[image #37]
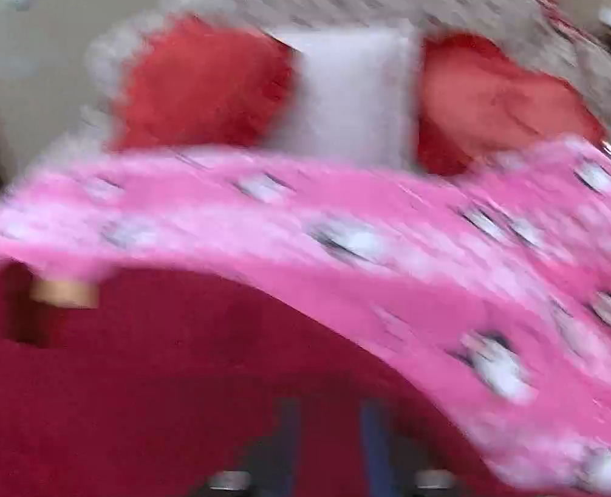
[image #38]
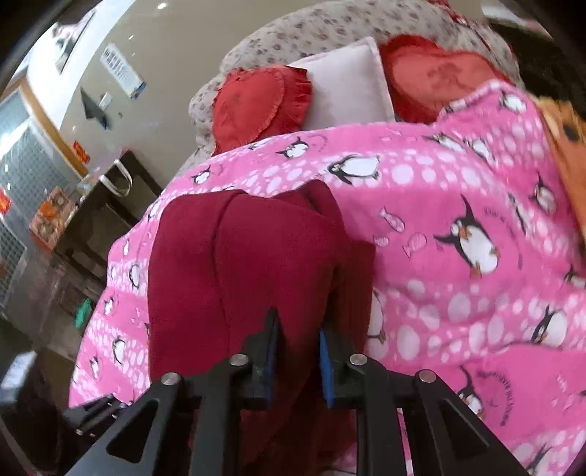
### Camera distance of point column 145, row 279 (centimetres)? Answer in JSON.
{"answer_cm": 31.1}

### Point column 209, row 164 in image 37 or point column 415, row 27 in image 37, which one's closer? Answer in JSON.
{"answer": "point column 209, row 164 in image 37"}

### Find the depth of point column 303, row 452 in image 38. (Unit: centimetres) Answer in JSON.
{"answer_cm": 9.7}

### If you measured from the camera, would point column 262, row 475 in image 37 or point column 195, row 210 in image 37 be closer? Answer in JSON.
{"answer": "point column 262, row 475 in image 37"}

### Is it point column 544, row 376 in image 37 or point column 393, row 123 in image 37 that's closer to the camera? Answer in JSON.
{"answer": "point column 544, row 376 in image 37"}

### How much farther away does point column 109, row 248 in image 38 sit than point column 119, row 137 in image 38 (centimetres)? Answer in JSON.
{"answer_cm": 61.5}

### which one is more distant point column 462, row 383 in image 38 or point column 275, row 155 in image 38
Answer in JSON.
{"answer": "point column 275, row 155 in image 38"}

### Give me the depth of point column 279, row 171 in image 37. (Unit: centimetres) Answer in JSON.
{"answer_cm": 34.6}

